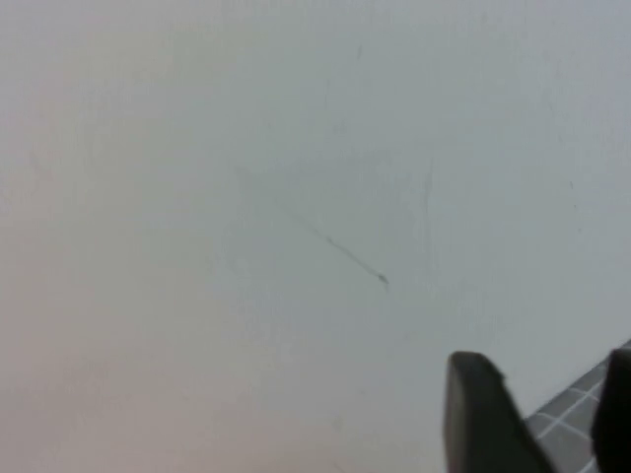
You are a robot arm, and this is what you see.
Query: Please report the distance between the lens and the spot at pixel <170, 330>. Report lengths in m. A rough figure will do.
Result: 0.39 metres.
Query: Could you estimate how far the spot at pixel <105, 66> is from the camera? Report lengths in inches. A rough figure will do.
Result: 14 inches.
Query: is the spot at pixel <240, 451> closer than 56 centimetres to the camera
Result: Yes.
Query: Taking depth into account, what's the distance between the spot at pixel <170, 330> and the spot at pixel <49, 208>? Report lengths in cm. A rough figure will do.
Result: 11 centimetres.
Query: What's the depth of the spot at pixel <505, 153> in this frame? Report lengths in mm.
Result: 496 millimetres.
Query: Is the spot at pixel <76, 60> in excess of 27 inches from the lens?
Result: No.
